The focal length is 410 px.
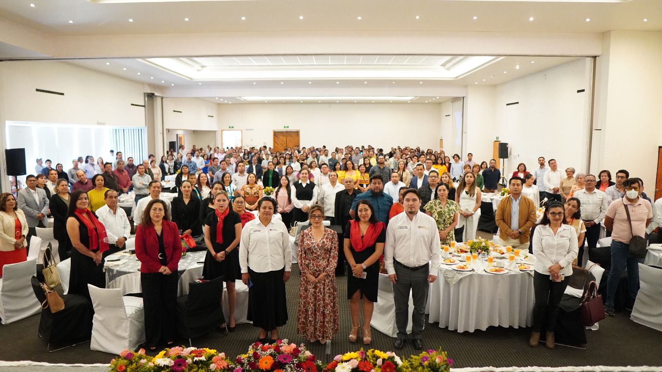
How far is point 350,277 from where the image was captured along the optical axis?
4188 mm

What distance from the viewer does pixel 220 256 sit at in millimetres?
4430

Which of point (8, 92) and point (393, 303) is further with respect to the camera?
point (8, 92)

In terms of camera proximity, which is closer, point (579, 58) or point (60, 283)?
point (60, 283)

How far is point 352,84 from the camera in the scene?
699 inches

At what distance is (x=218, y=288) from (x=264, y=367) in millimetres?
2118

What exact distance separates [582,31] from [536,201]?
4999mm

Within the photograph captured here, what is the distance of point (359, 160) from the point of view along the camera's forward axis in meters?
16.5

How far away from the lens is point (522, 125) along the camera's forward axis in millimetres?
15789

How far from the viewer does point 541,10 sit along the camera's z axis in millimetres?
8398

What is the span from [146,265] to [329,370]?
2.36 m

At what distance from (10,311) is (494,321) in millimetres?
5637

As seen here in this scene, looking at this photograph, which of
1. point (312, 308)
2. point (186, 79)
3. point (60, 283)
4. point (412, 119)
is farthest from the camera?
point (412, 119)

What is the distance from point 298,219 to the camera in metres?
8.20

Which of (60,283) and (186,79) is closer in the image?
(60,283)

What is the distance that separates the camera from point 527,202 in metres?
5.42

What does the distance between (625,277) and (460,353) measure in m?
2.72

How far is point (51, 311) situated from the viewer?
160 inches

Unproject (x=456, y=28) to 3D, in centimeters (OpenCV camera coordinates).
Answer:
(302, -378, 980)

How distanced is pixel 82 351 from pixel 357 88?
51.0 feet

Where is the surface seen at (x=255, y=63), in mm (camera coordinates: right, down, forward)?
(-2834, -4589, 15352)

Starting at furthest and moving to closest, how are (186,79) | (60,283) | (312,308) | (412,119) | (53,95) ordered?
1. (412,119)
2. (186,79)
3. (53,95)
4. (60,283)
5. (312,308)

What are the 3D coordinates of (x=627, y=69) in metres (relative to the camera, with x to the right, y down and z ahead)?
(7.12, -2.79, 9.80)
